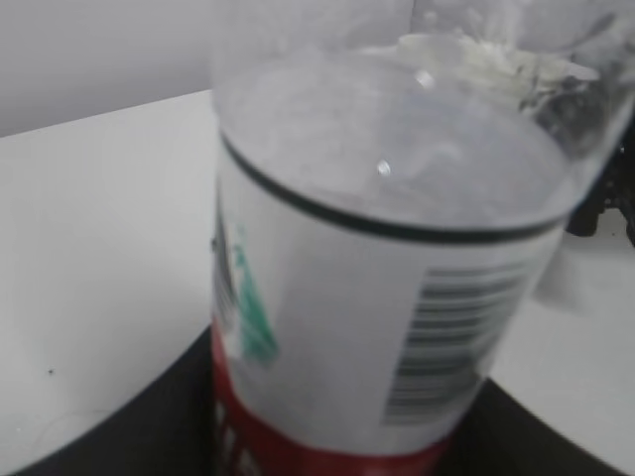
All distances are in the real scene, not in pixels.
How long would a straight line from point 113,434 to point 491,427 be? Tell me briefly.

Estimated: 6 cm.

Report the depth value at point 491,427. Tell me briefly.

8 cm from the camera.

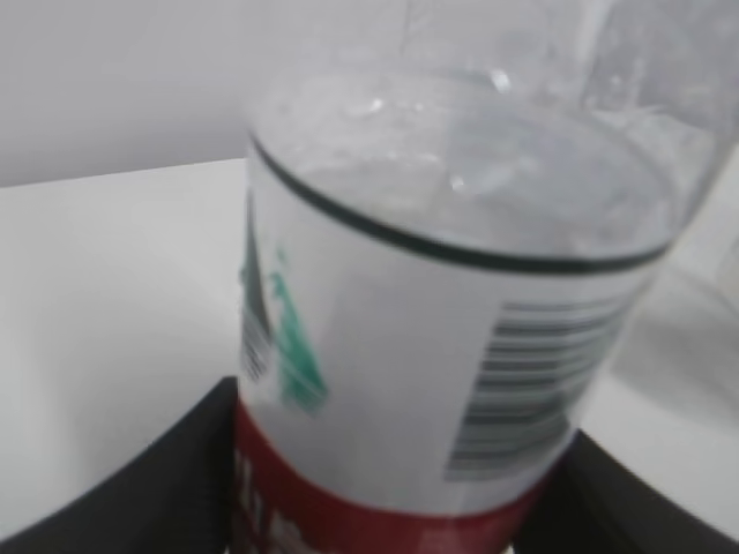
How long would a straight line from point 64,537 to point 209,509 be? Tell me briefly.

Estimated: 3 cm.

Report the depth value at point 64,537. Tell me briefly.

7 cm from the camera.

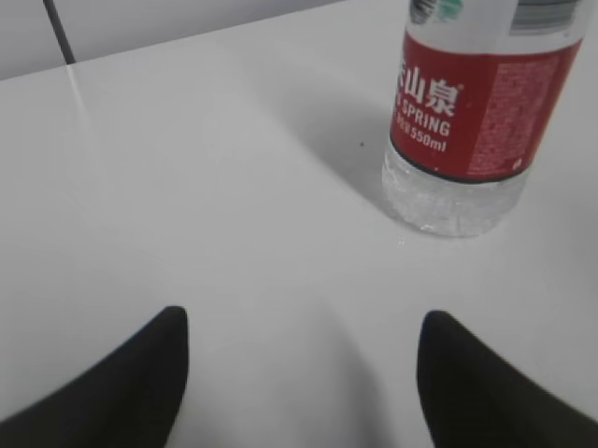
How long would a straight line from point 61,331 to the bottle at 472,121 be? Tell me briefly.

Estimated: 15 cm.

Report the depth value at the bottle at 472,121. Tell me briefly.

14 cm from the camera.

